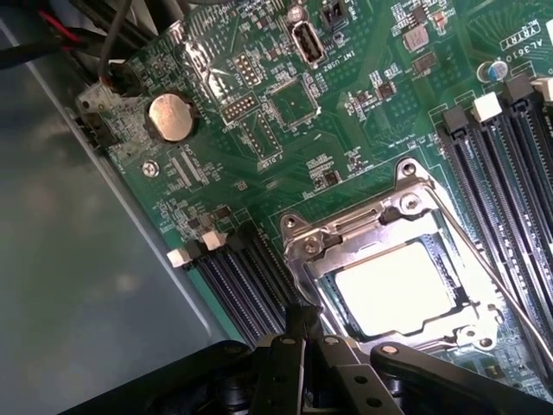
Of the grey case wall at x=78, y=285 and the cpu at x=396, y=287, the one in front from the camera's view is the grey case wall.
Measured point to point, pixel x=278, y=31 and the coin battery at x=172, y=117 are 56mm apart.
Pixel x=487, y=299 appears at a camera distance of 153mm.
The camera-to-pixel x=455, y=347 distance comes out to 160mm.
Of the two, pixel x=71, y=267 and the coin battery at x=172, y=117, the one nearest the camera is pixel x=71, y=267.
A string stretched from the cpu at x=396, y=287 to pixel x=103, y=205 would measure 136mm.
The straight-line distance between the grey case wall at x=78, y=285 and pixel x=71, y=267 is 7mm.
